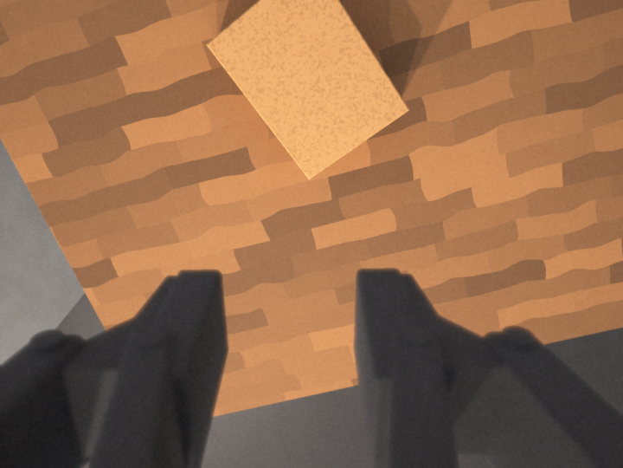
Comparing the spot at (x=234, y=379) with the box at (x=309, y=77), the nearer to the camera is the box at (x=309, y=77).
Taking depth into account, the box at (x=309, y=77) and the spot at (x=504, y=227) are 20 centimetres apart.
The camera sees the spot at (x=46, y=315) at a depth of 78 centimetres.
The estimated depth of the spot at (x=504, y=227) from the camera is 40 centimetres.
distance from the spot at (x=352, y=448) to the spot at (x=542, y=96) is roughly 141 centimetres
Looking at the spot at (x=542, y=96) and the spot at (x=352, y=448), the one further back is the spot at (x=352, y=448).
